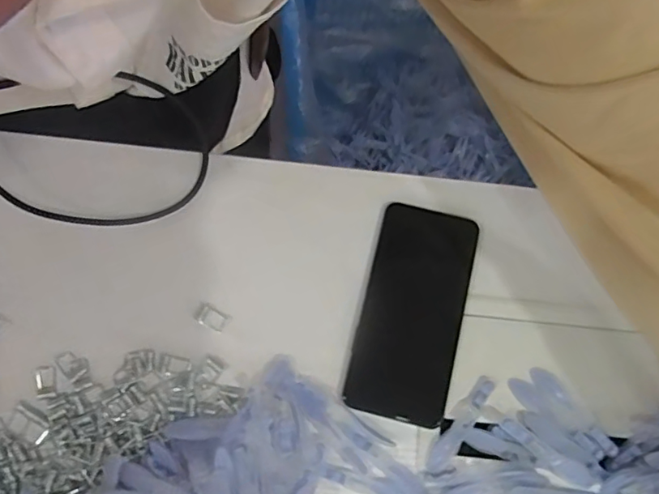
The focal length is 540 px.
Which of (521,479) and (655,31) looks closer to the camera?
(655,31)

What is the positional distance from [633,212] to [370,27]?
893 mm

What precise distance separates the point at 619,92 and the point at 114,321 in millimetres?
356

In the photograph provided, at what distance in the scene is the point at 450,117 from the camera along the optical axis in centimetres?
115.3

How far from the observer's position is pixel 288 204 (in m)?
0.43

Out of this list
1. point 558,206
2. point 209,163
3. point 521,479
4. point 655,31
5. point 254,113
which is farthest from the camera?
point 254,113

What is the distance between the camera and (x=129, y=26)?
251 mm

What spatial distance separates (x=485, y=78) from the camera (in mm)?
317

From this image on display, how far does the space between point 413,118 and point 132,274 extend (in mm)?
860

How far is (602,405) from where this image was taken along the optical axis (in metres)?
0.41

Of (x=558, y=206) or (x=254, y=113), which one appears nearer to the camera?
(x=558, y=206)

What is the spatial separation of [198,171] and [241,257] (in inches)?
3.10

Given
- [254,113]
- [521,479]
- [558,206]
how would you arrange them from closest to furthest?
[558,206], [521,479], [254,113]

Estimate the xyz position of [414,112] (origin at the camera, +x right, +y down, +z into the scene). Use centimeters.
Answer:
(18.0, -28.7, 115.8)

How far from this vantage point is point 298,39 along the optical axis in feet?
2.70

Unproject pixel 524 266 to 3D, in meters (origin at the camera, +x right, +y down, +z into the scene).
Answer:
(0.151, 0.015, 0.429)

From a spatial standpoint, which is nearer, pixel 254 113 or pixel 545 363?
pixel 545 363

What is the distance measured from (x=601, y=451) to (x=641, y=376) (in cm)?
6.4

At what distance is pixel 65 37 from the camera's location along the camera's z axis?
0.24 metres

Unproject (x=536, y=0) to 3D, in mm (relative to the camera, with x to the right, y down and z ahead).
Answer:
(92, -110, 245)

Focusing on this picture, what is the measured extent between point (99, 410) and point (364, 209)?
25.0 cm

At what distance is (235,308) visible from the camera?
1.354 feet

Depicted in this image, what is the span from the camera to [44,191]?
427 mm
